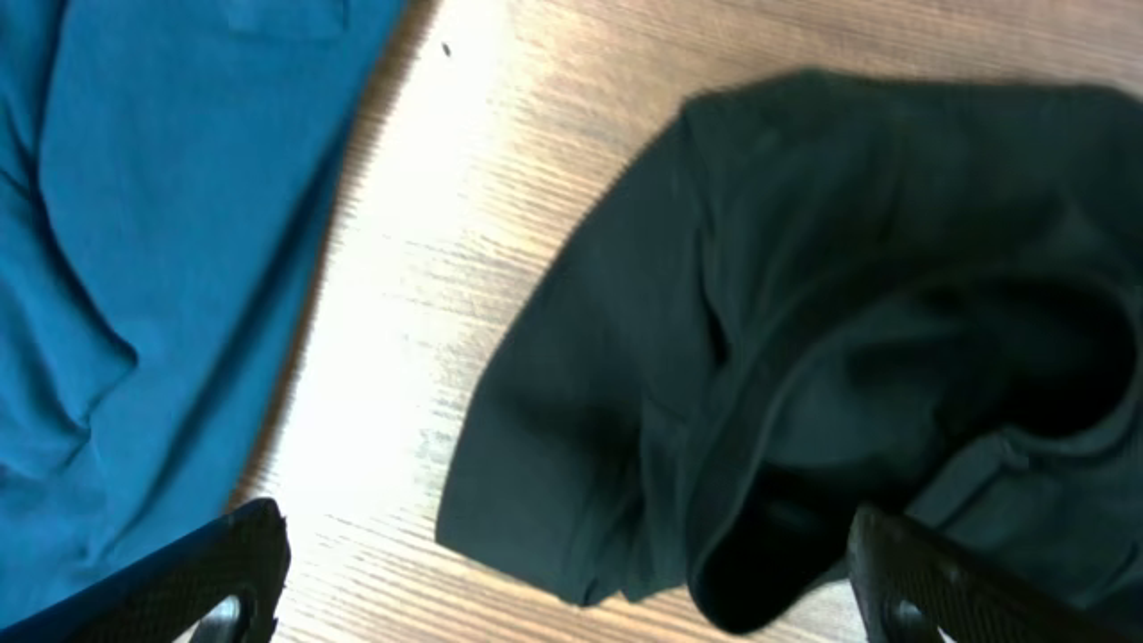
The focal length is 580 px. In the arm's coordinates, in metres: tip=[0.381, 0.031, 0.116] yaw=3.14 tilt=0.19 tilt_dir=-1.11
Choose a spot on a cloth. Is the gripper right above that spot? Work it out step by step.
Cloth: pixel (824, 238)
Spot straight below the gripper: (598, 323)
Error right in the picture ≈ 0.073 m
Error up in the picture ≈ 0.033 m
Picture right, in the arm's axes = (cos(yaw), sin(yaw)) = (cos(3.14), sin(3.14)) = (-1.000, 0.002)
Picture up, in the arm's axes = (-sin(yaw), cos(yaw)) = (-0.002, -1.000)
Move = error right × picture right + error up × picture up = 0.073 × (-1.000, 0.002) + 0.033 × (-0.002, -1.000) = (-0.073, -0.033) m
New position = tip + move = (0.381, 0.031) + (-0.073, -0.033) = (0.308, -0.002) m
Length of the move = √((-0.073)² + (-0.033)²) = 0.080 m
Lined up (within 0.02 m)? 0.080 ≥ 0.02, so no
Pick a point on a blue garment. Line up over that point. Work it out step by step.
Blue garment: pixel (181, 99)
Spot straight below the gripper: (598, 323)
Error right in the picture ≈ -0.132 m
Error up in the picture ≈ 0.075 m
Picture right, in the arm's axes = (cos(yaw), sin(yaw)) = (cos(3.14), sin(3.14)) = (-1.000, 0.002)
Picture up, in the arm's axes = (-sin(yaw), cos(yaw)) = (-0.002, -1.000)
Move = error right × picture right + error up × picture up = -0.132 × (-1.000, 0.002) + 0.075 × (-0.002, -1.000) = (0.132, -0.075) m
New position = tip + move = (0.381, 0.031) + (0.132, -0.075) = (0.513, -0.044) m
Length of the move = √(0.132² + (-0.075)²) = 0.152 m
Lined up to begin with (within 0.02 m)? 0.152 ≥ 0.02, so no
